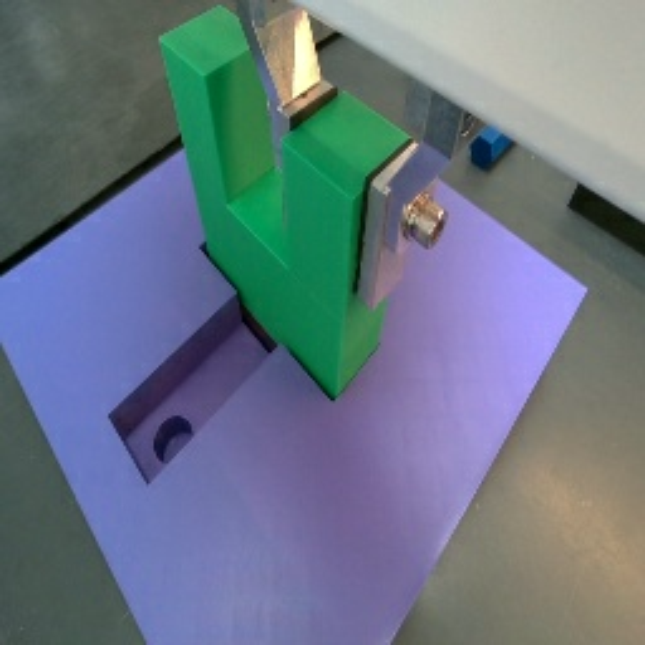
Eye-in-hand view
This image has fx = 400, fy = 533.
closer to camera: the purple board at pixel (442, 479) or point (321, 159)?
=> point (321, 159)
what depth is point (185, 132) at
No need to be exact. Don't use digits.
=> one hundred seventy-nine millimetres
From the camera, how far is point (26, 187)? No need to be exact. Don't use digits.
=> two hundred eighty-six millimetres
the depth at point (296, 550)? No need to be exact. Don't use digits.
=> one hundred fifty-one millimetres
